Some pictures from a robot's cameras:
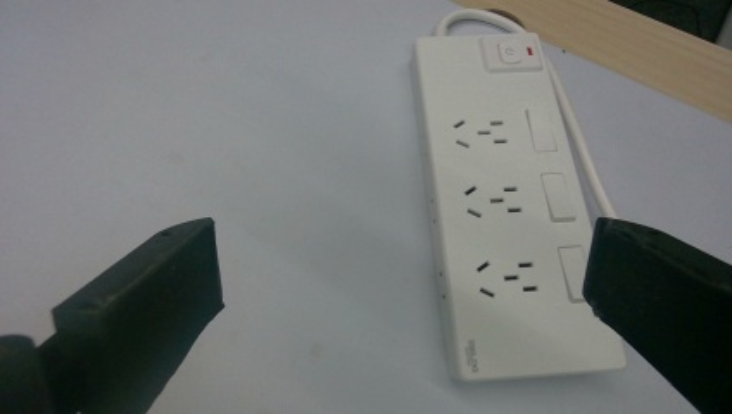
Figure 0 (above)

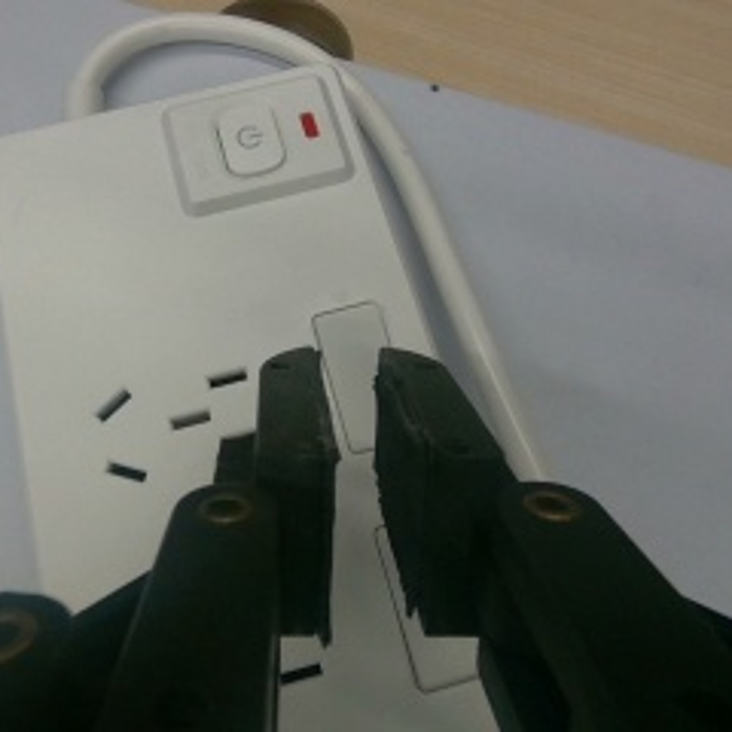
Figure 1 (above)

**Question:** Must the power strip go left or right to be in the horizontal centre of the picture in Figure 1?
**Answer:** Right

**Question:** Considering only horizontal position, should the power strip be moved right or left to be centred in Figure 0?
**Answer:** Left

